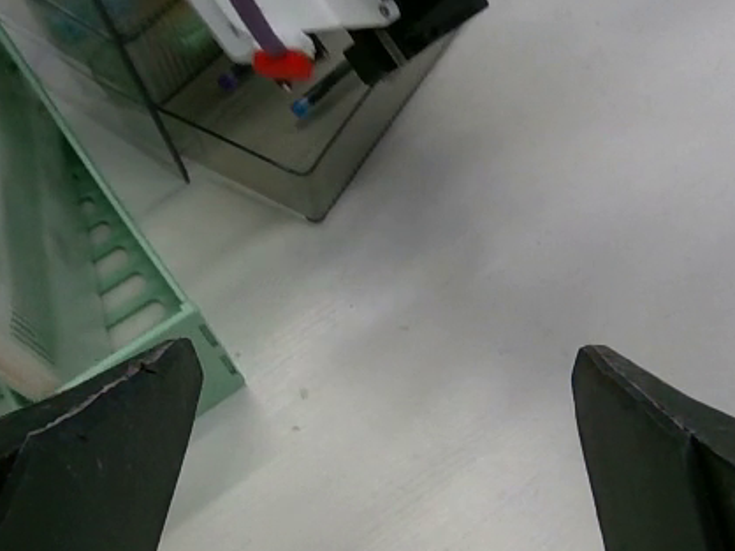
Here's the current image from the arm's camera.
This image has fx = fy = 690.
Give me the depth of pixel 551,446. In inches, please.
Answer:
13.7in.
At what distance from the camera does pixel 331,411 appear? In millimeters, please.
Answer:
368mm.
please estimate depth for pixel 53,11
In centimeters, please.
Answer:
38.0cm.
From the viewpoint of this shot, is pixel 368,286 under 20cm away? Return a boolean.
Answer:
False
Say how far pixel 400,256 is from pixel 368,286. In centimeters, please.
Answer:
2.7cm.
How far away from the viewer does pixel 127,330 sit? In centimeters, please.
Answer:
40.2cm.
